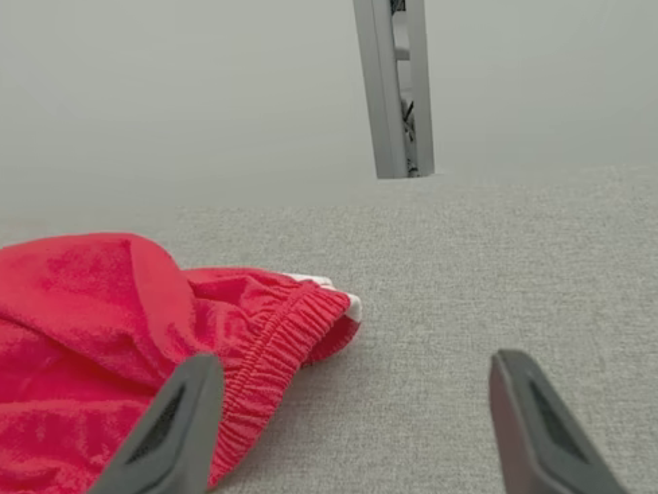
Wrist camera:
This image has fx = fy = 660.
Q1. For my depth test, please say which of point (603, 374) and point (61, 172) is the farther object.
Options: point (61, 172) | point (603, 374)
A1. point (61, 172)

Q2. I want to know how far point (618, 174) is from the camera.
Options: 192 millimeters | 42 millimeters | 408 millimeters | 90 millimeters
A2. 408 millimeters

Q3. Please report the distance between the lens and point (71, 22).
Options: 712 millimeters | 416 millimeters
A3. 712 millimeters

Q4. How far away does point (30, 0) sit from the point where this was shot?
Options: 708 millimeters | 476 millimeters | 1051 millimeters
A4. 708 millimeters

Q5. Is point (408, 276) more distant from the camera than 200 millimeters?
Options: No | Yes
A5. Yes

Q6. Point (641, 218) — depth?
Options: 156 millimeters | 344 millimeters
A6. 344 millimeters

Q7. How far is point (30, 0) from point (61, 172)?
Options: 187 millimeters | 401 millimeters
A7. 187 millimeters

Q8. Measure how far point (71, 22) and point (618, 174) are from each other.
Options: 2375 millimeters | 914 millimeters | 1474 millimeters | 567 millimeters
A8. 567 millimeters

